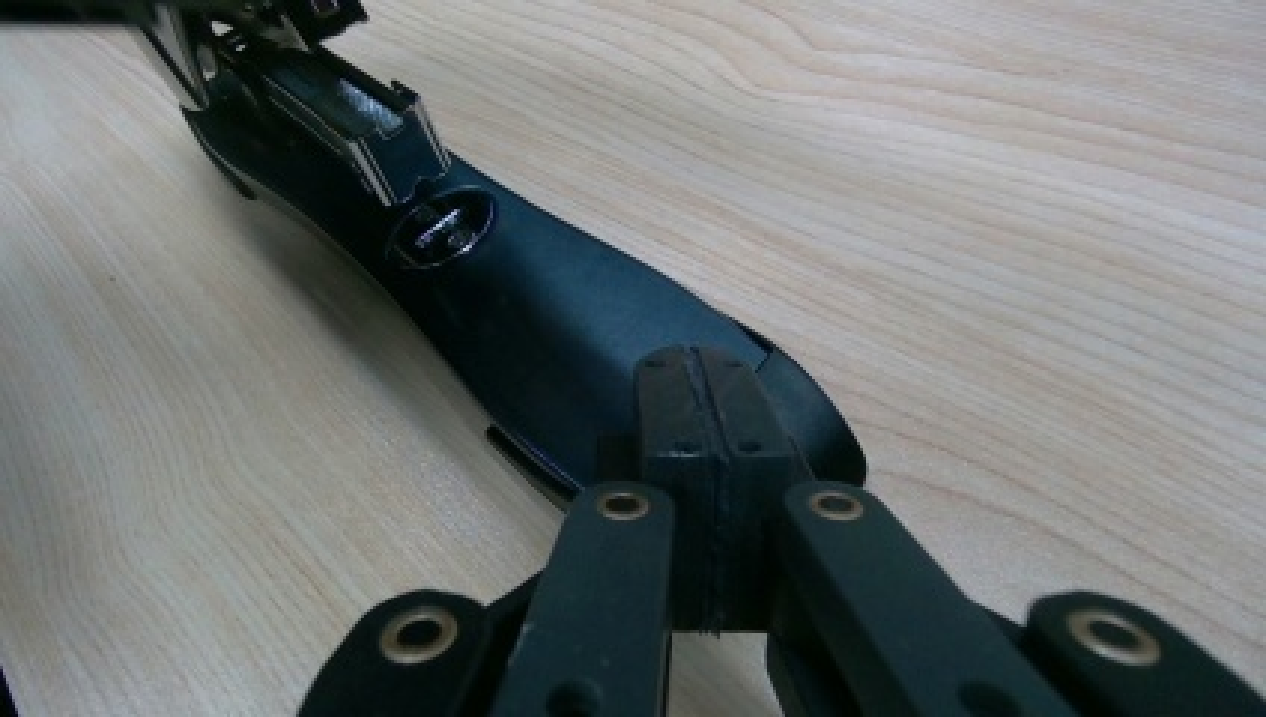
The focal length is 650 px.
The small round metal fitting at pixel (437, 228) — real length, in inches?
1.1 inches
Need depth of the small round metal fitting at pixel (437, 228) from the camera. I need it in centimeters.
15.6 centimeters
